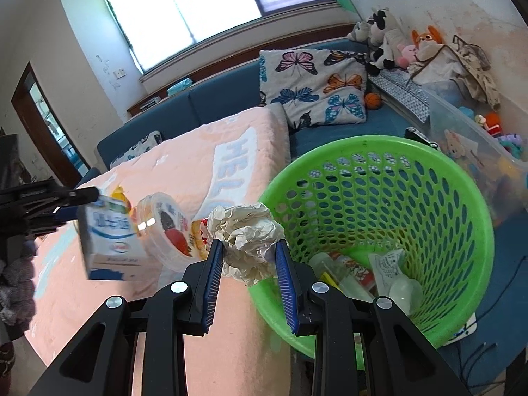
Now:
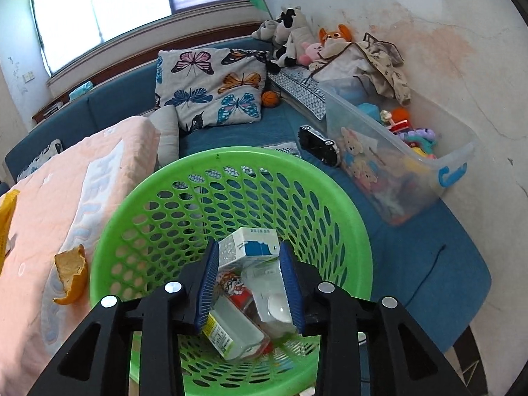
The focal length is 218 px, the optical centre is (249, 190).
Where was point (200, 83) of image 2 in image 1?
[305, 83]
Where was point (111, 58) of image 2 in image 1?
[206, 57]
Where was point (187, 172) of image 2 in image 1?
[336, 154]
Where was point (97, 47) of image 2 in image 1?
[190, 47]
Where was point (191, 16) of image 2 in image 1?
[282, 17]
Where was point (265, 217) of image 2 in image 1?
[395, 205]
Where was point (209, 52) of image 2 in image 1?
[310, 52]
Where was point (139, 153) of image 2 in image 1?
[273, 139]
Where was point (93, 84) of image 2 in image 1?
[193, 81]
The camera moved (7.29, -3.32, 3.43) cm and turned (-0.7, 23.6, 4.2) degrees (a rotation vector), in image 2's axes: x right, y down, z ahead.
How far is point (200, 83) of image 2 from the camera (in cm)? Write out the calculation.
In image 1: (305, 83)
Lens distortion: too large to triangulate
Estimated depth ≈ 96.3 cm
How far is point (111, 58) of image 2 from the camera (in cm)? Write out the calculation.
In image 1: (206, 57)
Lens distortion: too large to triangulate
Estimated depth ≈ 132.7 cm
